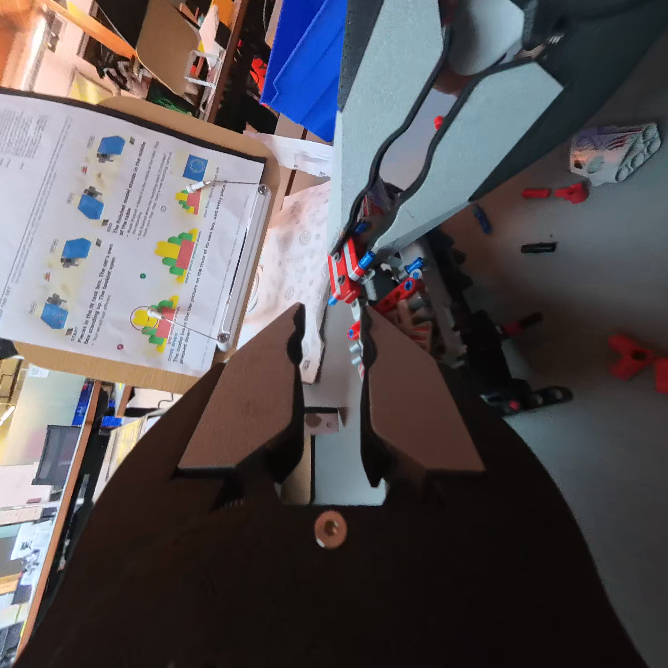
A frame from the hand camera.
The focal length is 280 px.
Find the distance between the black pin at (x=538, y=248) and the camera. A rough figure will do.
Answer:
about 0.16 metres
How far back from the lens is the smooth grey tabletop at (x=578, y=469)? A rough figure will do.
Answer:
about 0.13 metres
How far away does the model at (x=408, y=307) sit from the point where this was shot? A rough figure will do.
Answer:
about 0.13 metres
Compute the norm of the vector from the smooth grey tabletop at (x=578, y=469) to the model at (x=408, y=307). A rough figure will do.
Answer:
about 0.11 metres
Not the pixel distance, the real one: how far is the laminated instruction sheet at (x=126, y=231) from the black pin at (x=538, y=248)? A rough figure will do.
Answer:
about 0.41 metres
